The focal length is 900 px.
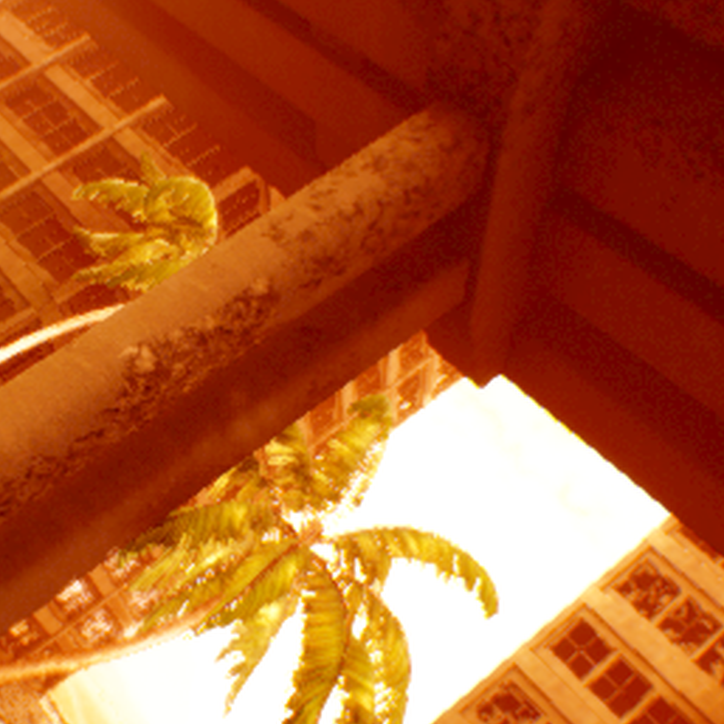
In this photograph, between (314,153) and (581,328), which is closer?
(581,328)

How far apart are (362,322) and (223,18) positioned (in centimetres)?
1004

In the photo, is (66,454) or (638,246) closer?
(66,454)

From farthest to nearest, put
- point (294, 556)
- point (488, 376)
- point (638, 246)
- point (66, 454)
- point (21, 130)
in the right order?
point (21, 130) > point (488, 376) > point (638, 246) > point (294, 556) > point (66, 454)

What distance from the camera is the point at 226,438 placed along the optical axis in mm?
14952

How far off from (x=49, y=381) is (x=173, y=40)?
1684 centimetres

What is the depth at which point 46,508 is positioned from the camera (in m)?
13.8

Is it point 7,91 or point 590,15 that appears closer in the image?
point 590,15

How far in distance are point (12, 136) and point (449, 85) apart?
21.5 metres

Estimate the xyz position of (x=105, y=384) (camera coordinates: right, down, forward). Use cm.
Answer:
(-354, 31, 1185)

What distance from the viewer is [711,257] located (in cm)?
1490

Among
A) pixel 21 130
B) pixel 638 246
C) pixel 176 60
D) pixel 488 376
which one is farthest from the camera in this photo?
pixel 21 130

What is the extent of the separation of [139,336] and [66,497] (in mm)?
3511

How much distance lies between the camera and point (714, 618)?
29.6m

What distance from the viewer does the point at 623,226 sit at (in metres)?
16.6

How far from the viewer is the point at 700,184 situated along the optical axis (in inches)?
560

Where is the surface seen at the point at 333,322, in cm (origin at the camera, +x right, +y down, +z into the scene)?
(-61, -68, 1594)

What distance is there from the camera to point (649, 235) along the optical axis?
613 inches

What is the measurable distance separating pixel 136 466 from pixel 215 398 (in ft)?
5.80

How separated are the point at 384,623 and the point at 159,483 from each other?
17.5 feet

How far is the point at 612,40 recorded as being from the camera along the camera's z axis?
14873 mm

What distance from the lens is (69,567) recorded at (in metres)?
14.0

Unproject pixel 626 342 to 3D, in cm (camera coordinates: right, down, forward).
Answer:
(458, -34, 1757)
